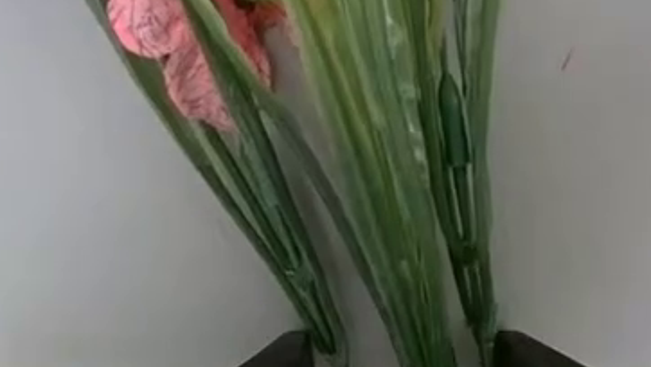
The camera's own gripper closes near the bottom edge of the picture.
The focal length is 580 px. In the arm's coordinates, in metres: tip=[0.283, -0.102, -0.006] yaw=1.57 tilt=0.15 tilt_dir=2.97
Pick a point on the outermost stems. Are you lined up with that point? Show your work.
Outermost stems: at (328, 348)
Going straight down, the gripper lands at: (400, 356)
Offset right in the image ~ -0.013 m
Offset up in the image ~ 0.001 m
Image right, in the arm's axes = (cos(yaw), sin(yaw)) = (cos(1.57), sin(1.57)) = (0.001, 1.000)
Image up, in the arm's axes = (-sin(yaw), cos(yaw)) = (-1.000, 0.001)
Move = offset right * image right + offset up * image up = -0.013 * (0.001, 1.000) + 0.001 * (-1.000, 0.001) = (-0.001, -0.013) m
New position = tip + move = (0.283, -0.102) + (-0.001, -0.013) = (0.282, -0.115) m
Distance to move = sqrt((-0.001)**2 + (-0.013)**2) = 0.013 m
Lined up (within 0.02 m)? 0.013 < 0.02, so yes
